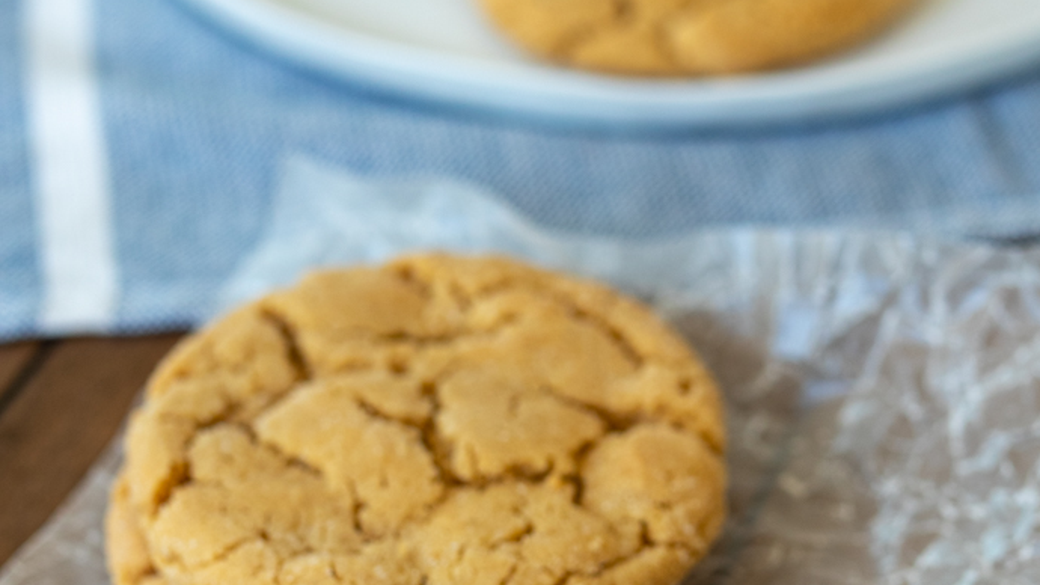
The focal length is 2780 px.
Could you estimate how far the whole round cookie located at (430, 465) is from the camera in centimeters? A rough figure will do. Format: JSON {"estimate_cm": 37}
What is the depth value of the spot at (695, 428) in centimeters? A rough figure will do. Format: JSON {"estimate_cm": 38}
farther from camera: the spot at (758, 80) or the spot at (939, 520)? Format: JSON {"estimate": "spot at (758, 80)"}
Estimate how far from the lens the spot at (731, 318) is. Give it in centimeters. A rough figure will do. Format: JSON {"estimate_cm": 42}
